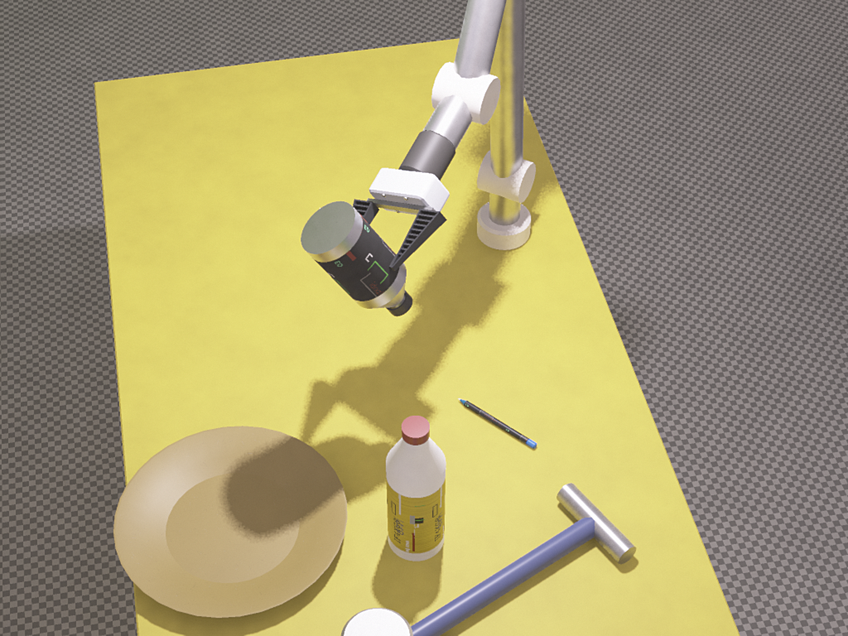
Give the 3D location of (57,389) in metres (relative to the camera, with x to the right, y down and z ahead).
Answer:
(-0.729, 0.142, 2.901)

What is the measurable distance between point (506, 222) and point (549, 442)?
35.3cm

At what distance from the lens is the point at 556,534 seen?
1.660m

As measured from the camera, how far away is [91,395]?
2.891m

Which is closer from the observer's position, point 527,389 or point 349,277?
point 349,277

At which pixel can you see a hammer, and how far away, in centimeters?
[533,562], 162.8 centimeters

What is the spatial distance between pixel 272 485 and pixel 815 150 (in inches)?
82.30

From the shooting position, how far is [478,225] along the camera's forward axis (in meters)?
2.005

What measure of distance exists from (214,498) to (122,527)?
11.3 cm

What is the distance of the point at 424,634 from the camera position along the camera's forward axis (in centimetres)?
156.6

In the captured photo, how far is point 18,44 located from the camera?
3.684m

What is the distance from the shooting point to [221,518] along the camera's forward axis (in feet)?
5.553

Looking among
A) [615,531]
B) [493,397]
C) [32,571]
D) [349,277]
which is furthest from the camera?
[32,571]

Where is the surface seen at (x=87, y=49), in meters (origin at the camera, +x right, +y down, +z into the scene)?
(-0.847, -0.676, 3.671)

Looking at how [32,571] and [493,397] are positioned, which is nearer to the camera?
[493,397]

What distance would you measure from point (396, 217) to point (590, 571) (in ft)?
2.067

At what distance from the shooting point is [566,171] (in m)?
3.353

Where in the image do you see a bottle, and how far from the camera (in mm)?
(416, 493), 1564 mm

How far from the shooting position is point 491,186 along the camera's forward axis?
1937 mm
